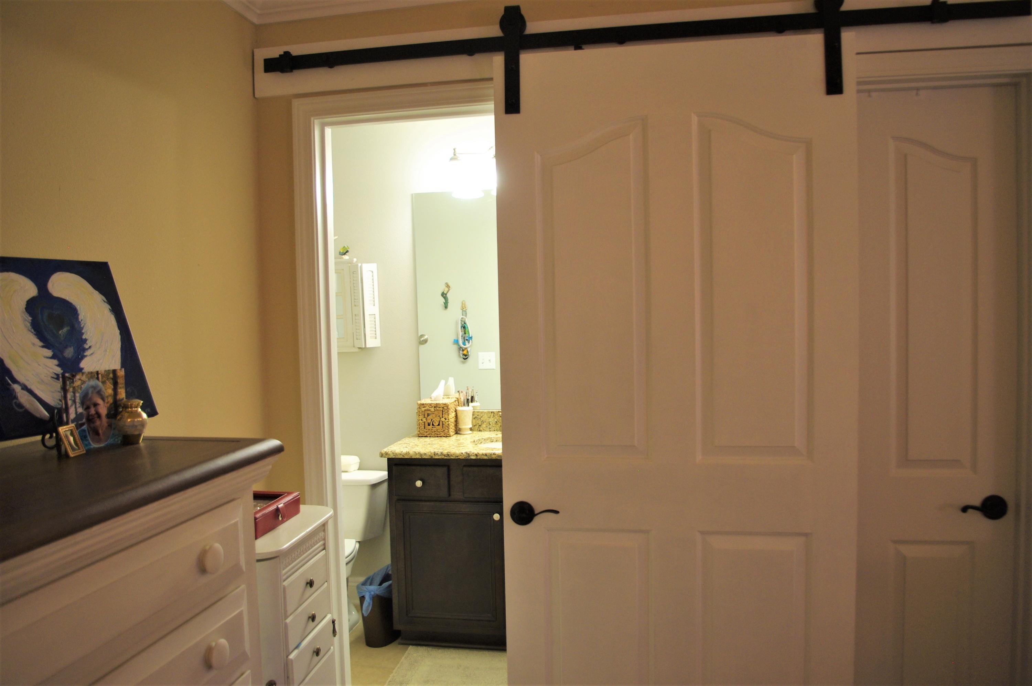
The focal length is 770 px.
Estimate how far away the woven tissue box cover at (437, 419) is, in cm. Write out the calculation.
Edge pixels: (416, 416), (456, 416)
True span: about 18.5 cm
Span in the image = 456 - 416 = 40 px
Distance = focal length * true span / span in the image = 770 * 18.5 / 40 = 356.1 cm
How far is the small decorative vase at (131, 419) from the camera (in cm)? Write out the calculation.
Edge pixels: (131, 399), (131, 444)
True span: about 8.1 cm
Span in the image = 444 - 399 = 45 px
Distance = focal length * true span / span in the image = 770 * 8.1 / 45 = 138.6 cm
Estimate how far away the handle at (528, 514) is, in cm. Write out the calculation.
Edge pixels: (515, 502), (558, 513)
True span: about 11.6 cm
Span in the image = sqrt((558 - 515)^2 + (513 - 502)^2) = 44 px
Distance = focal length * true span / span in the image = 770 * 11.6 / 44 = 203.0 cm
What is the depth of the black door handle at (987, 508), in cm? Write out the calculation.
Edge pixels: (964, 505), (1005, 515)
True span: about 10.6 cm
Span in the image = sqrt((1005 - 964)^2 + (515 - 505)^2) = 42 px
Distance = focal length * true span / span in the image = 770 * 10.6 / 42 = 194.3 cm
